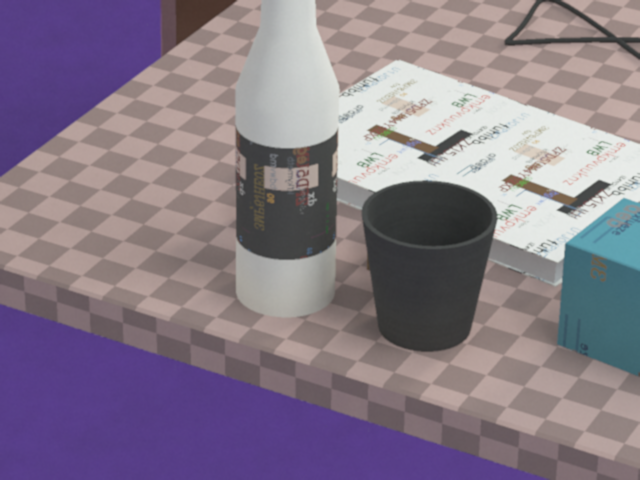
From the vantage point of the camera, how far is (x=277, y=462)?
113.18 inches

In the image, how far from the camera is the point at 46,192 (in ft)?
5.190

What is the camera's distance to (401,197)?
4.735ft

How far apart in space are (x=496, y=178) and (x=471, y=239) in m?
0.136

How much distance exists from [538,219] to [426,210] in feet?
0.348

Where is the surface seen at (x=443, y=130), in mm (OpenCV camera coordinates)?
(82, -73, 1625)

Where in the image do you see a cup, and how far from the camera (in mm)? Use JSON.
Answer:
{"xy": [427, 278], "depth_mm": 1392}

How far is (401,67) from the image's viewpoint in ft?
5.589

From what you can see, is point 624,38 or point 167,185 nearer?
point 167,185

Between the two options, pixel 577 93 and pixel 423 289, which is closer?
pixel 423 289

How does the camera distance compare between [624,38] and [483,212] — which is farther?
[624,38]

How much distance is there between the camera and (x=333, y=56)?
1.757 meters

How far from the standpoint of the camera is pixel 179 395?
299.0cm

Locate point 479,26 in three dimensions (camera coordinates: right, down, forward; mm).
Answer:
(118, -157, 1802)

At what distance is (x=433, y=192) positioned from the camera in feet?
4.742

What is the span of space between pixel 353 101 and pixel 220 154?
101mm

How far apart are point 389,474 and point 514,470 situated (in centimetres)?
14.7

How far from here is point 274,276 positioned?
4.738ft
